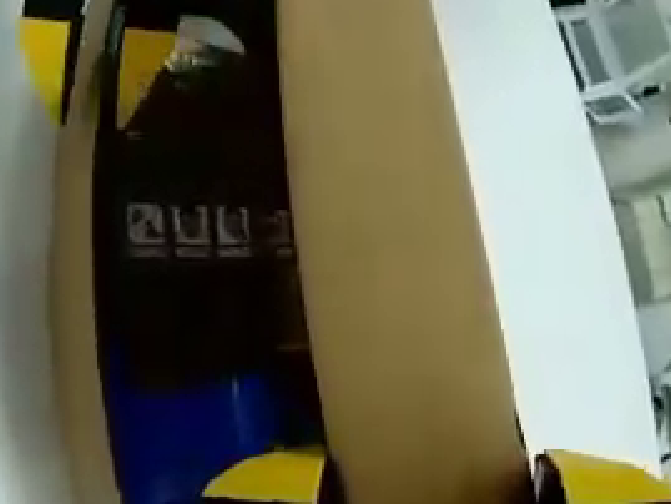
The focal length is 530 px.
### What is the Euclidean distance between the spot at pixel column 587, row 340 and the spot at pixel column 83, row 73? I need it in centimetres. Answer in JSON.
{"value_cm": 64.7}

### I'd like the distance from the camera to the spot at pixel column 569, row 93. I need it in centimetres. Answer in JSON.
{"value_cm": 84.4}

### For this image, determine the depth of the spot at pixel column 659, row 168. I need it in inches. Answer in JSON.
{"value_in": 100.9}

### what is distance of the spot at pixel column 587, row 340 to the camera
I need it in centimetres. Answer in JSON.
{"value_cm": 63.4}

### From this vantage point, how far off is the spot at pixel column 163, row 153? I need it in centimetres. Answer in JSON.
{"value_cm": 21.9}

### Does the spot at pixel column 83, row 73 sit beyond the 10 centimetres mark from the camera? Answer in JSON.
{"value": true}

